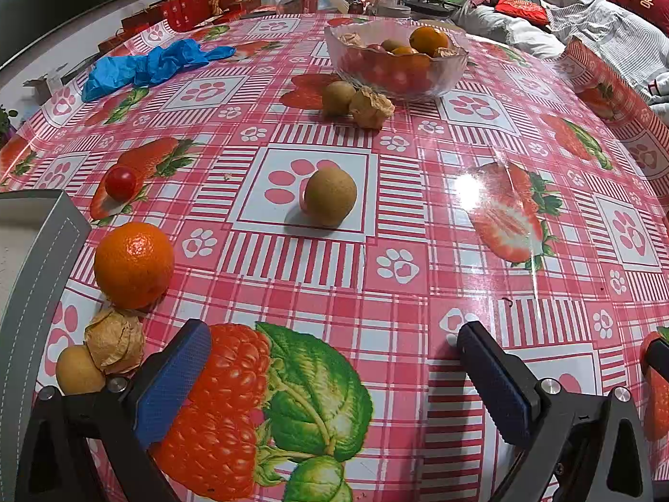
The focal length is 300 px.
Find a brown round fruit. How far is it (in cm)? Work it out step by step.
Location: (330, 196)
Opposite edges: (309, 219), (348, 173)
Size in the image = sqrt((348 - 309)^2 + (219 - 173)^2) = 60 px
Physical size ≈ 2.8 cm
Depth = focal length * physical size / size in the image = 300 * 2.8 / 60 = 14.0 cm
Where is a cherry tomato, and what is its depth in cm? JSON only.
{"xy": [121, 182], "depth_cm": 15.0}
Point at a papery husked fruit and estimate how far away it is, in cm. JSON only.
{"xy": [115, 341], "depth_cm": 8.7}
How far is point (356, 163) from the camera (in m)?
0.174
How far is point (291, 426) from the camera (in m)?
0.092
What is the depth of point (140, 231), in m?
0.105
